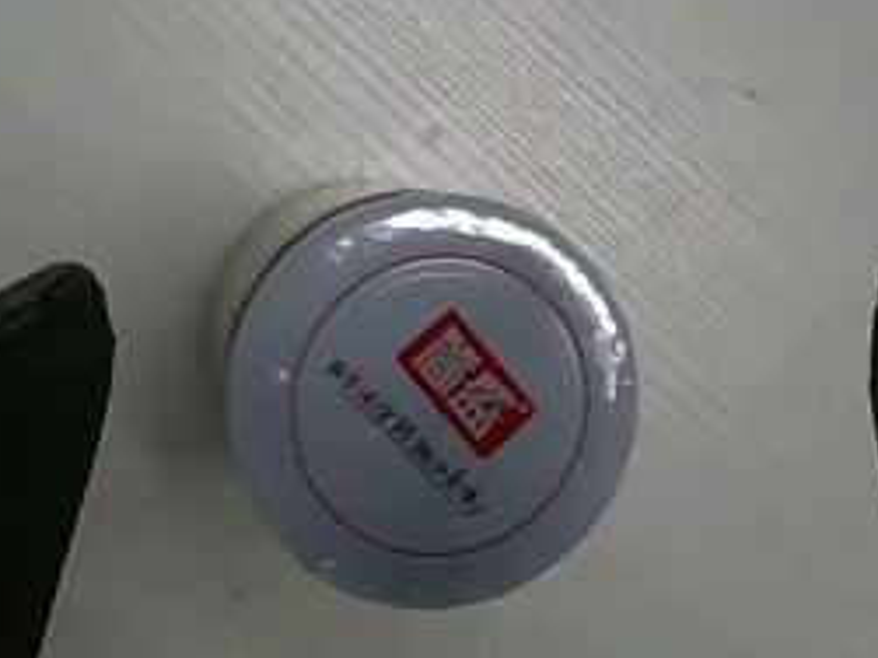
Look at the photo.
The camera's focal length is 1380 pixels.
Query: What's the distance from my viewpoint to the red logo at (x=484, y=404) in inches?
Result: 7.9 inches.
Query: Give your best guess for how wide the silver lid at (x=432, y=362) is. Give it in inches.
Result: 2.4 inches.
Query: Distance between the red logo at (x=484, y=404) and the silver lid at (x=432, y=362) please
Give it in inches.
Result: 0.4 inches.
